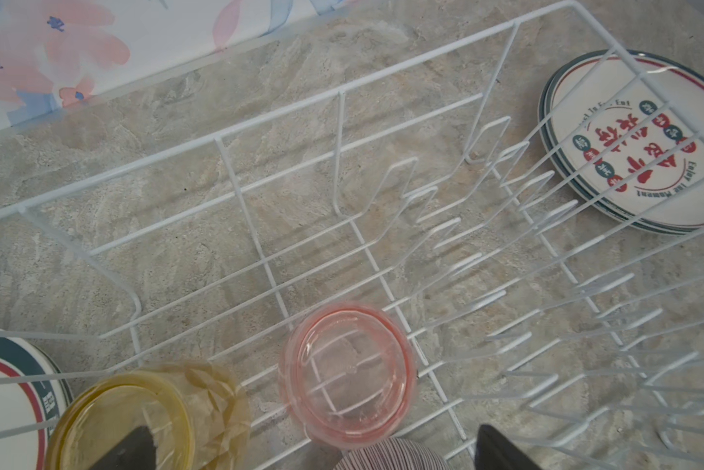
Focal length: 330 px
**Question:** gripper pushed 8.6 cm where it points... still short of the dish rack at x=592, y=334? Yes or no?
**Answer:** Yes.

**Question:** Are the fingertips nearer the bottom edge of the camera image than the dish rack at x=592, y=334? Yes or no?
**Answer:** Yes.

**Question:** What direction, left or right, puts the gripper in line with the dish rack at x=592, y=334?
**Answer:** Pretty sure it's right.

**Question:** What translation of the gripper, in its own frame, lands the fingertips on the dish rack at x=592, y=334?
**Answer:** It's 23.6 cm right, 9.0 cm down and 15.3 cm forward in the gripper's frame.

